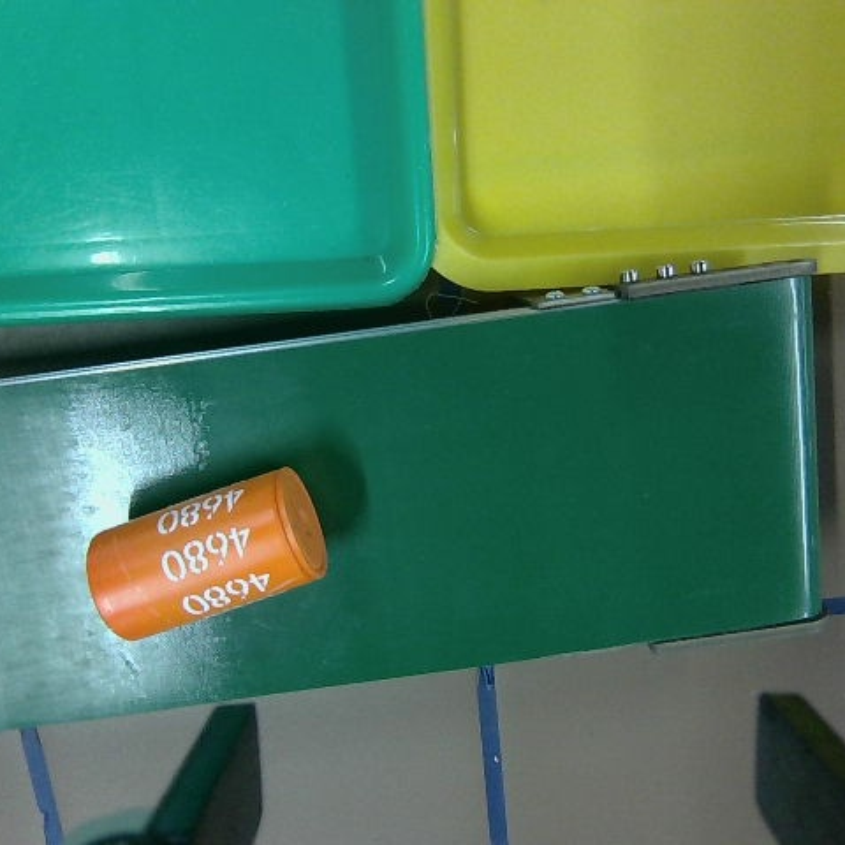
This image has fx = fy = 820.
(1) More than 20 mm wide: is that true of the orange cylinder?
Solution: Yes
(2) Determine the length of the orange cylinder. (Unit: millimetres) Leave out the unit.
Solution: 89
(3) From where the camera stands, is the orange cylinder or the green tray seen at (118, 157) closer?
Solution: orange cylinder
